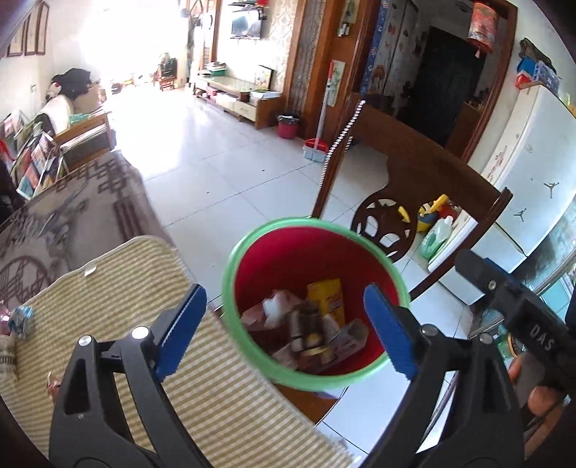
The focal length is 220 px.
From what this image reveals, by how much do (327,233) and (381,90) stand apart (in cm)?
263.0

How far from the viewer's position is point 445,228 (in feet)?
4.124

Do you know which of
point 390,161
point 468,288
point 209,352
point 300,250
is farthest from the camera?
point 468,288

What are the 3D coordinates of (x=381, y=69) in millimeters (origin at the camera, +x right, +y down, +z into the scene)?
(1058, -1743, 1838)

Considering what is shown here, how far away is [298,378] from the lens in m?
0.181

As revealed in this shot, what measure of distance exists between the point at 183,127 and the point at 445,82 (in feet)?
12.530

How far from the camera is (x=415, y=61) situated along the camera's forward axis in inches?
85.13

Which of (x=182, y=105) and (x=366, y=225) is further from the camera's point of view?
(x=182, y=105)

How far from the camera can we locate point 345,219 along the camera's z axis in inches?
60.94

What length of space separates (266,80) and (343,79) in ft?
3.608

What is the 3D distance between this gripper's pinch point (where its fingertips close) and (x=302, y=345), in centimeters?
18.2

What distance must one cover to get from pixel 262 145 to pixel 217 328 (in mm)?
2086

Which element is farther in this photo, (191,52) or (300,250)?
(191,52)

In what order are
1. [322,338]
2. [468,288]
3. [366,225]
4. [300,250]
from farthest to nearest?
[468,288]
[366,225]
[300,250]
[322,338]

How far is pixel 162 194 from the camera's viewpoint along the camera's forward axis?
4.789ft

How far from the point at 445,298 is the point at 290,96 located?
2429 millimetres

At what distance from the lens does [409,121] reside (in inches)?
116.44

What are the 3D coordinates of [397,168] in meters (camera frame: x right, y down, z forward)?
(0.242, -0.126, 0.430)

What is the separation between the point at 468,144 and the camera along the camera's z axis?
3.883ft

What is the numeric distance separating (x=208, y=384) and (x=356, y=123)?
1.754ft

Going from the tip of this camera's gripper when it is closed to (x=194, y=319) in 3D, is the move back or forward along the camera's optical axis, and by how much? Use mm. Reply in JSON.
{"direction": "back", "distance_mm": 41}

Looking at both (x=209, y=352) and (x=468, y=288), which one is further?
(x=468, y=288)

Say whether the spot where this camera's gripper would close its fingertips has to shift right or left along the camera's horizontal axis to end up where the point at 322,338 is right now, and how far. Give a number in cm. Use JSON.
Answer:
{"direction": "right", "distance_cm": 5.1}

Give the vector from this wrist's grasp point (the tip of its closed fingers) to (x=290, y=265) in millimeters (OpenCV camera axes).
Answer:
(7, 32, 241)

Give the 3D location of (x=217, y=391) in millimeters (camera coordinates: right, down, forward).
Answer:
(-80, 192, 196)

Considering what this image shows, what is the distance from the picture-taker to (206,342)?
236 millimetres

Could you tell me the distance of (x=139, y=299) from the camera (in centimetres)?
25.1
